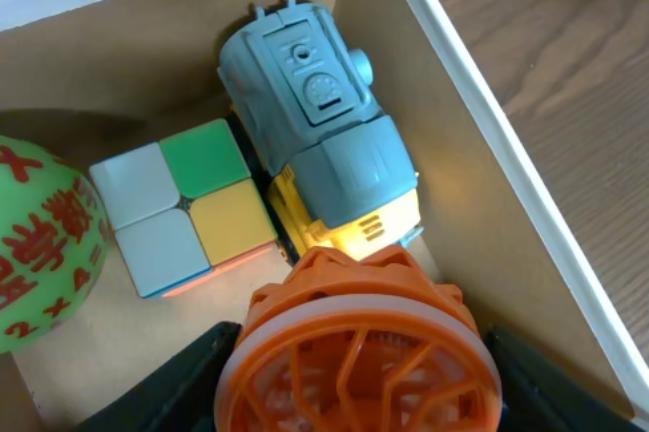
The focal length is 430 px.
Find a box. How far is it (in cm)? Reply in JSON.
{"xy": [71, 59], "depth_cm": 14.0}
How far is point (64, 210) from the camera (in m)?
0.125
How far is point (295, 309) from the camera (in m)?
0.075
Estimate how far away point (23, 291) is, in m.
0.115
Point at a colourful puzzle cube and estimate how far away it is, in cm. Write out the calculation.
Location: (177, 186)
Edges: (116, 237), (253, 182)
Size in pixels = sqrt((253 - 116)^2 + (237 - 182)^2) = 148 px
True size ≈ 5.0 cm
Depth = focal length * true size / size in pixels = 430 * 5.0 / 148 = 14.5 cm
